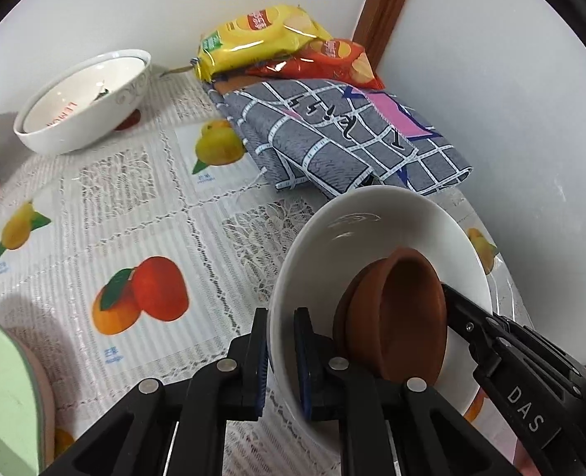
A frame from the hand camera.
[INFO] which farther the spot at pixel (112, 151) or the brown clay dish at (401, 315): the spot at pixel (112, 151)
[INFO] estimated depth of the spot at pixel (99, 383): 12.2 cm
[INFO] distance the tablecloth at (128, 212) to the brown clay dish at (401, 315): 22.3 cm
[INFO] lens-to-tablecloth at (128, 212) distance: 19.1 cm
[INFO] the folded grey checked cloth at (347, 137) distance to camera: 25.3 cm
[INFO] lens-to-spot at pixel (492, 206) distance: 37.0 cm
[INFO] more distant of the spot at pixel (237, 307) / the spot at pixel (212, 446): the spot at pixel (237, 307)
